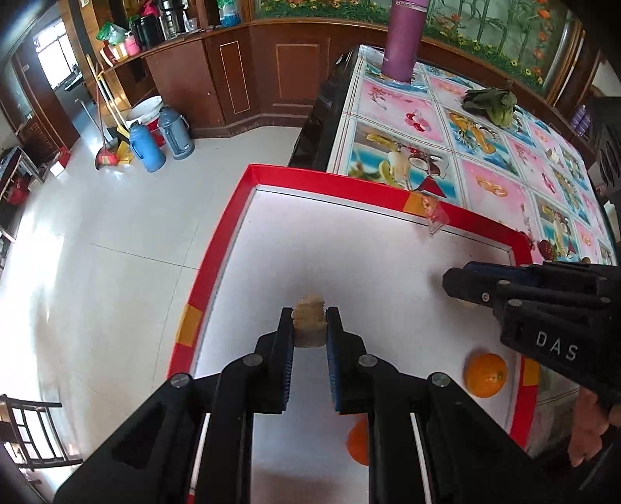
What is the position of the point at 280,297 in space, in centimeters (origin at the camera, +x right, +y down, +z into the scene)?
(-1.8, 2.8, 15.6)

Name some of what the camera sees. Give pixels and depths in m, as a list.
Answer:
- red-rimmed white tray [311,185]: 0.181 m
- small brown fruit [309,325]: 0.104 m

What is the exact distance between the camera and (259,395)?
0.07m

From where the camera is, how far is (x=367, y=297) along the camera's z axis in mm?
156

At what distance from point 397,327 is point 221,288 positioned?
0.405ft

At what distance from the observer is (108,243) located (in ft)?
3.36

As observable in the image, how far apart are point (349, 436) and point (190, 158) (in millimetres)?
1561

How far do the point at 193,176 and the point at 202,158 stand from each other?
0.15 metres

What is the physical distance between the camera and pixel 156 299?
2.956 ft

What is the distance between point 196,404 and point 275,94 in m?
1.51

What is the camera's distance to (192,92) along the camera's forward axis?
1.02 m

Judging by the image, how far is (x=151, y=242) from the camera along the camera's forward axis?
40.28 inches

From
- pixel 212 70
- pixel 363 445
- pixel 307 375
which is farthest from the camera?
pixel 212 70

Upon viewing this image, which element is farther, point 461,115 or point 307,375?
point 461,115

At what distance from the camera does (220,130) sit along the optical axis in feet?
4.21

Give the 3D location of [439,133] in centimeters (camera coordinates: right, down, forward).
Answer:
(18.4, -17.1, 26.5)

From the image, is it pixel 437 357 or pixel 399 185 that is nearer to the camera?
pixel 437 357

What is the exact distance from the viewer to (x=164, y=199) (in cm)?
113.7
